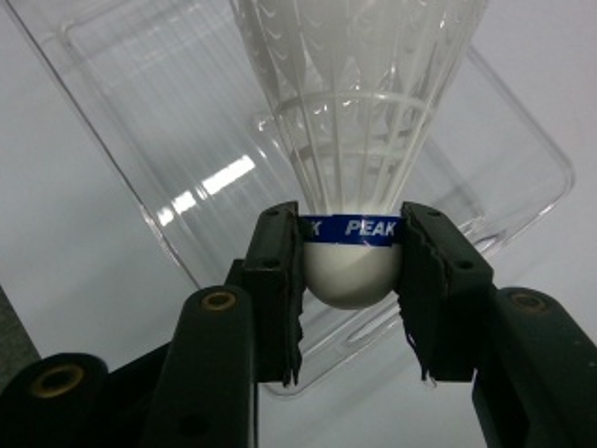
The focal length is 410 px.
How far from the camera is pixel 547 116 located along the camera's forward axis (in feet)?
0.831

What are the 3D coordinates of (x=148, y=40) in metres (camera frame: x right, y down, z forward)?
(-0.093, -0.114, 0.253)

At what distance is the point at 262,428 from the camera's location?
0.213 metres

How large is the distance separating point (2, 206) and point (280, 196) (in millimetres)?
156

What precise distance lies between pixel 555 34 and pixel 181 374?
0.318 meters

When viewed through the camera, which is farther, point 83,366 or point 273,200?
point 273,200

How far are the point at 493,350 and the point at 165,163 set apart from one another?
0.692 ft

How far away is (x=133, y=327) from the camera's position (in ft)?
0.727

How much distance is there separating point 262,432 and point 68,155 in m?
0.189

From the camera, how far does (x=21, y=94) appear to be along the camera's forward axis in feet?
0.799

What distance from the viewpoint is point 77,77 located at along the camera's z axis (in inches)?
9.71

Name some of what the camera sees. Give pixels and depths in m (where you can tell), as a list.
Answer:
- white shuttlecock [355,140]: 0.087 m
- clear plastic tray [493,140]

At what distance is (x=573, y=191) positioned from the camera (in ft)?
0.801

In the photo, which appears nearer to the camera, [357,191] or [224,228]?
[357,191]

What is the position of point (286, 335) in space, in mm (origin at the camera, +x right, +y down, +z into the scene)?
(-2, 22, 80)

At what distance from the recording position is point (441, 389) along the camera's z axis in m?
0.220

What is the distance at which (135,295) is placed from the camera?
0.225 meters

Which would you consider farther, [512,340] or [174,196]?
[174,196]
